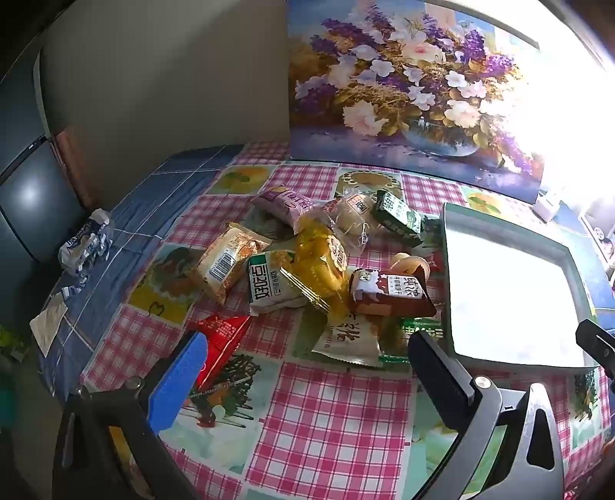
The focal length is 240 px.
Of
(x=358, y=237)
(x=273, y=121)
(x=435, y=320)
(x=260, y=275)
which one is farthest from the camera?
(x=273, y=121)

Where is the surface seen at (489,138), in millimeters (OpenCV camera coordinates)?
(371, -254, 317)

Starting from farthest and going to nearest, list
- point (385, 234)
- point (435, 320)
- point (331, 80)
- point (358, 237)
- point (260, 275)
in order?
point (331, 80)
point (385, 234)
point (358, 237)
point (260, 275)
point (435, 320)

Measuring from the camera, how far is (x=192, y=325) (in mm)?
239

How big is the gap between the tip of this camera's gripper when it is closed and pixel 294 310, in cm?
11.6

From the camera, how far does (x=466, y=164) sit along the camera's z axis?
14.46 inches

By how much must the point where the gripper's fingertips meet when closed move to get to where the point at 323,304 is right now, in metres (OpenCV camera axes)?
(0.015, 0.001, 0.077)

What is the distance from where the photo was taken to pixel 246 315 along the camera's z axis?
245 mm

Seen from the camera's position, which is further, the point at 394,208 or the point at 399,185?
the point at 399,185

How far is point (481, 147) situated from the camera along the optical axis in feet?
1.10

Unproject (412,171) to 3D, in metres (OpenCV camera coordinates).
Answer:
(0.215, -0.188, 0.417)

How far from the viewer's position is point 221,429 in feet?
0.54

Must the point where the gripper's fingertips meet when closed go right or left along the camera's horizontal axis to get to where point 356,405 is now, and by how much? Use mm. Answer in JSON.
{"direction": "right", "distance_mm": 44}

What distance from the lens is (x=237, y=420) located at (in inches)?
6.74

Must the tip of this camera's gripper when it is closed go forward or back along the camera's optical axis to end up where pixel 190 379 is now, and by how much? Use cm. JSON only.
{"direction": "back", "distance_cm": 4.9}

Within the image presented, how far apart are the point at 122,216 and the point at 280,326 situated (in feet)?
1.56

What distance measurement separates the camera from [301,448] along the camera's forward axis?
153 mm

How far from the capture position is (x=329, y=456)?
0.15 metres

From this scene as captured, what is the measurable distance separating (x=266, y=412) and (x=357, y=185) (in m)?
0.37

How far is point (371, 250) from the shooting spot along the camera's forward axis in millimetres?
293

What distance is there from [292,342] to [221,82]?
2.127ft

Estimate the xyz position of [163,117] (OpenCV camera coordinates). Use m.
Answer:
(-0.467, -0.481, 0.556)

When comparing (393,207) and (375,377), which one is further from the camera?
(393,207)

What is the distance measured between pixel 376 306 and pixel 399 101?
392 mm

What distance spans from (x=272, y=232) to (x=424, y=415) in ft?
0.95

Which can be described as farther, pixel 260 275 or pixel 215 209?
pixel 215 209

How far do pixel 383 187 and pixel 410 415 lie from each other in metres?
0.35
